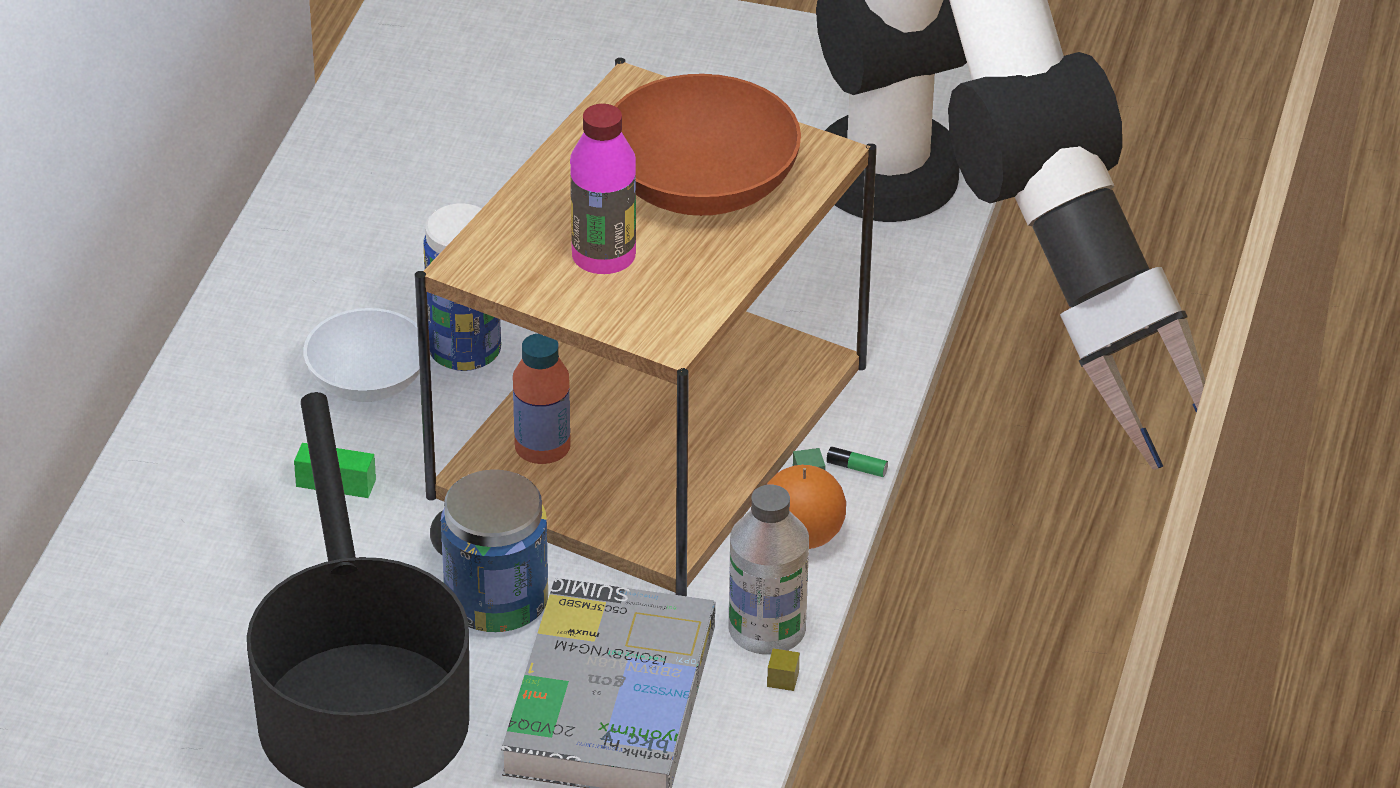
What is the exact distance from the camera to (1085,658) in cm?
438.7

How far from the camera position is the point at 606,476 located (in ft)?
10.94

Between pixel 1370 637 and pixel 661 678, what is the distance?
4.867 ft

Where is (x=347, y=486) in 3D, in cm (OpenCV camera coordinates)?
(-29.1, 7.6, 333.1)

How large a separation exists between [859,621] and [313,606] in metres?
1.35

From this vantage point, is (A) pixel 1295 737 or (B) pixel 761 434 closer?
(B) pixel 761 434

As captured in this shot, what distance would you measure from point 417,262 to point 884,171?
42.4cm

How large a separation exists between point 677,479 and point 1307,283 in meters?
0.66

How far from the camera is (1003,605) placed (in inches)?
175.06

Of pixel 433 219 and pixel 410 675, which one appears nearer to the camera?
pixel 410 675

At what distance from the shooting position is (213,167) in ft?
12.57

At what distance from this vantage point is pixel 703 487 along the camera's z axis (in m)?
3.33

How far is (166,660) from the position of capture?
10.481 feet

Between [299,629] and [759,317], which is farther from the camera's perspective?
[759,317]

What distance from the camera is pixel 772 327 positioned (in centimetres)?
347.6

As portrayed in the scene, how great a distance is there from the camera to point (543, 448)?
3.33 meters

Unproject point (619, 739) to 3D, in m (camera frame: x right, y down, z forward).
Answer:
(-0.062, 0.265, 3.095)

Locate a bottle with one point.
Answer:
(541, 402)
